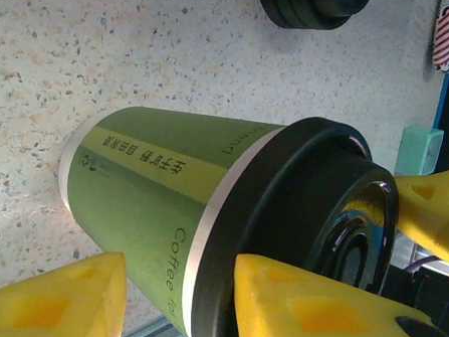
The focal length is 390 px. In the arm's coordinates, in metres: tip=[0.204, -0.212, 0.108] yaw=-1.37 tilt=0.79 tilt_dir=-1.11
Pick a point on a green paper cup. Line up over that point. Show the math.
Green paper cup: at (154, 182)
Where the gripper would land: (13, 163)
Offset right in the picture ≈ 0.017 m
Offset up in the picture ≈ 0.010 m (measured in the arm's xy plane; from this camera angle, the point appears below the landing spot)
Picture right, in the arm's axes = (cos(yaw), sin(yaw)) = (cos(-1.37), sin(-1.37)) = (0.199, -0.980)
Picture up, in the arm's axes = (-sin(yaw), cos(yaw)) = (0.980, 0.199)
Move = offset right × picture right + offset up × picture up = 0.017 × (0.199, -0.980) + 0.010 × (0.980, 0.199) = (0.013, -0.015) m
Target = tip + move = (0.204, -0.212) + (0.013, -0.015) = (0.217, -0.227) m
Distance to move = √(0.013² + (-0.015)²) = 0.01985 m
Lined up before moving (within 0.02 m)? 0.01985 < 0.02, so yes
